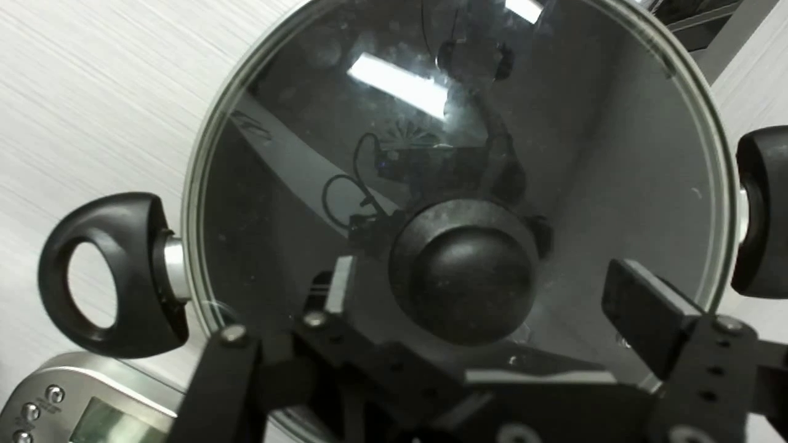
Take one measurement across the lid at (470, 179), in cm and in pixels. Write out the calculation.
True size ~ 23.6 cm
Edges: (195, 156), (733, 201)
Size in pixels = sqrt((733 - 195)**2 + (201 - 156)**2) = 540 px
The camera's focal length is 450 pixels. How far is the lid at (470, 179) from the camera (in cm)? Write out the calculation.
Depth = focal length * true size / size in pixels = 450 * 23.6 / 540 = 19.7 cm
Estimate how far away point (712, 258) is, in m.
0.199
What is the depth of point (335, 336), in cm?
10.9
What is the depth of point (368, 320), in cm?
20.4
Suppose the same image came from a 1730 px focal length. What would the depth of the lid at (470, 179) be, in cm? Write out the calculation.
Depth = focal length * true size / size in pixels = 1730 * 23.6 / 540 = 75.6 cm
